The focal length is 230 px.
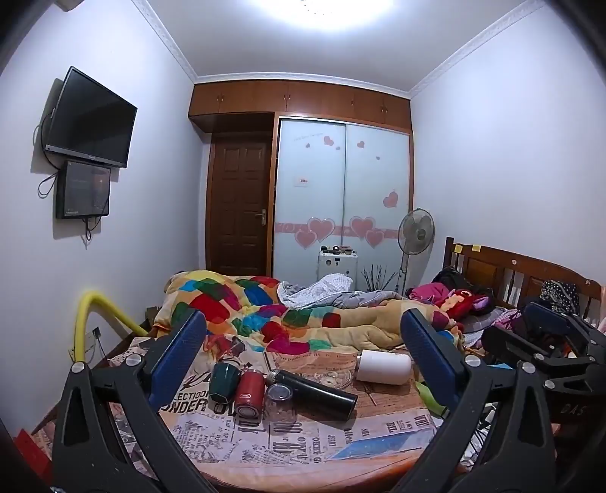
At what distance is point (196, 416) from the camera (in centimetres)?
36.1

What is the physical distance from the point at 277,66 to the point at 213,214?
6.490 feet

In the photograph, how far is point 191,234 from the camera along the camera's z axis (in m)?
2.639

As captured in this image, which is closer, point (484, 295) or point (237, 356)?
point (237, 356)

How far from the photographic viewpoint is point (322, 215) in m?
2.379

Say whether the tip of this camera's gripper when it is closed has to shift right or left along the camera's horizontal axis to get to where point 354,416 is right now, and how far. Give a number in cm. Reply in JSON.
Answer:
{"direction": "right", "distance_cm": 11.1}

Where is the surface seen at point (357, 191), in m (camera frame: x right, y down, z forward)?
(0.572, -0.553, 2.355)

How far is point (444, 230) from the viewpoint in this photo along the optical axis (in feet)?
5.878

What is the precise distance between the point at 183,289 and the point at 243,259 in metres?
2.029

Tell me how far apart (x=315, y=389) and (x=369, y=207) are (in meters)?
2.191

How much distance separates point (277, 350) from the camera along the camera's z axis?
0.767 meters

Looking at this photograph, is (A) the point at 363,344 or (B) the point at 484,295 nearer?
(A) the point at 363,344

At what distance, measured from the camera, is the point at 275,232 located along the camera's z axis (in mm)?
2377

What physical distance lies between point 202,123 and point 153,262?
1728 millimetres

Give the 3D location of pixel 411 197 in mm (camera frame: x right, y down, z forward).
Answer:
(1224, -535, 2386)

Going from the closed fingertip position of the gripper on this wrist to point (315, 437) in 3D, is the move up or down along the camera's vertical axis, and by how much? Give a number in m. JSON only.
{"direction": "down", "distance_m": 0.348}

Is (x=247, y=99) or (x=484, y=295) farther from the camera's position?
(x=247, y=99)

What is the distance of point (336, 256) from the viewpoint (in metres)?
2.090

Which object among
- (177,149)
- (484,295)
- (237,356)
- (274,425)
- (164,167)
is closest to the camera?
(274,425)

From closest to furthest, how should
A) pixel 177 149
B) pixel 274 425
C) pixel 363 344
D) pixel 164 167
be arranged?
1. pixel 274 425
2. pixel 363 344
3. pixel 164 167
4. pixel 177 149

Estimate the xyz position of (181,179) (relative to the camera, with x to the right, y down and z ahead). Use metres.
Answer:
(-1.326, -0.715, 2.234)

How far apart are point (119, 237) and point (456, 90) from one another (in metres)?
2.882

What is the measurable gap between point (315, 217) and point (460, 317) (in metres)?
1.691

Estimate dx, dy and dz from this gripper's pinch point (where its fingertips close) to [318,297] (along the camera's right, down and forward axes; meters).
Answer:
(0.082, 0.245, 1.075)

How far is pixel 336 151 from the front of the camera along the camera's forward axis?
2294mm

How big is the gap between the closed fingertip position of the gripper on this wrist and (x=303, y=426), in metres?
0.418

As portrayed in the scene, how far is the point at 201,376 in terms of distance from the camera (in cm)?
51.6
